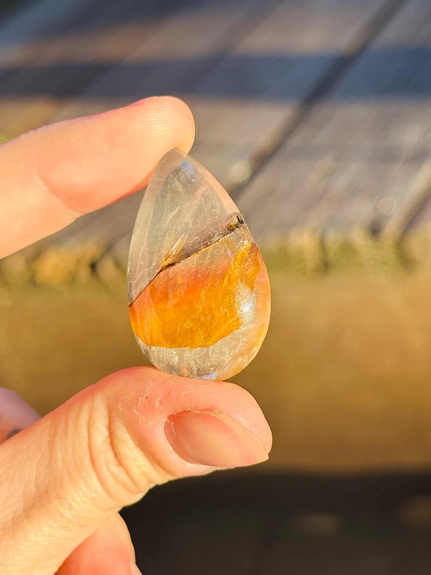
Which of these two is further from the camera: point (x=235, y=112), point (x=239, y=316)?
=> Point (x=235, y=112).
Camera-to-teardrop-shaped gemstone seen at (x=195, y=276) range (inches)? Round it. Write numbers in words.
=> Five inches.
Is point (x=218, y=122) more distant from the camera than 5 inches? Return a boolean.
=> True
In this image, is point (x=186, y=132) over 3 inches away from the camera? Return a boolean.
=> True
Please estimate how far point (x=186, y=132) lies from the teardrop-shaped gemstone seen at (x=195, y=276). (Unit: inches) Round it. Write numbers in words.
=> One inch.
